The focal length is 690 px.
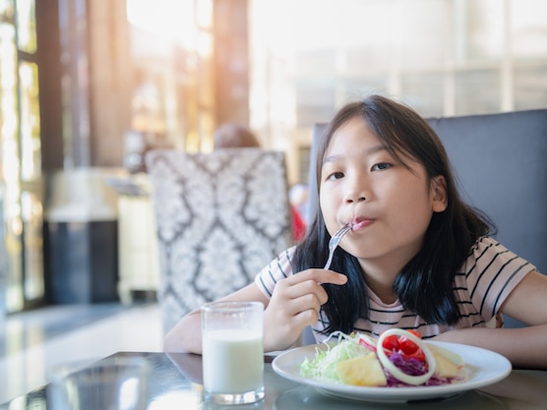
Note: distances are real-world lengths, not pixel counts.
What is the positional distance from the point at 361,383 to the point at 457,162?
813mm

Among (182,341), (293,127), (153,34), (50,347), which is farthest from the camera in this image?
(293,127)

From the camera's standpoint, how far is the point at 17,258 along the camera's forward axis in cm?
480

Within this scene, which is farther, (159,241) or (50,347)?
(50,347)

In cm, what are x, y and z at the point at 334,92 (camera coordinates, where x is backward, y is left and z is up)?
(-865, -78, 141)

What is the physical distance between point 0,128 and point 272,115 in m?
4.24

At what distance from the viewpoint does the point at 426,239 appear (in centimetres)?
105

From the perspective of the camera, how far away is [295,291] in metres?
0.79

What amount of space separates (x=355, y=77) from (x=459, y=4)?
154cm

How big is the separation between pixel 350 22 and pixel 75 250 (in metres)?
5.11

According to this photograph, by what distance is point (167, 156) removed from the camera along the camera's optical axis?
2443 mm

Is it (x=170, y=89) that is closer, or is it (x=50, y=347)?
(x=50, y=347)

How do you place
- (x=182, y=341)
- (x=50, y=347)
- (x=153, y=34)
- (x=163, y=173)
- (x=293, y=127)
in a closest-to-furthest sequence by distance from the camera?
(x=182, y=341), (x=163, y=173), (x=50, y=347), (x=153, y=34), (x=293, y=127)

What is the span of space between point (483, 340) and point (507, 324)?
47cm

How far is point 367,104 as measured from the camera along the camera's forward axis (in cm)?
102

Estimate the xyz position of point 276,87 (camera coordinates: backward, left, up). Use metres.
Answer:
(-8.57, -0.04, 1.48)

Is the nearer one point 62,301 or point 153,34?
point 62,301

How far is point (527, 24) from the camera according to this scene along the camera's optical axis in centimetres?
815

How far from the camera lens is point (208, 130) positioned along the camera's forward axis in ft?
25.0

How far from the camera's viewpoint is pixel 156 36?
6.51m

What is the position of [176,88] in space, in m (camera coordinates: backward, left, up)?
(-6.87, 0.97, 1.17)

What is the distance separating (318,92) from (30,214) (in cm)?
463

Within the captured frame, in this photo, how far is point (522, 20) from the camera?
8193mm
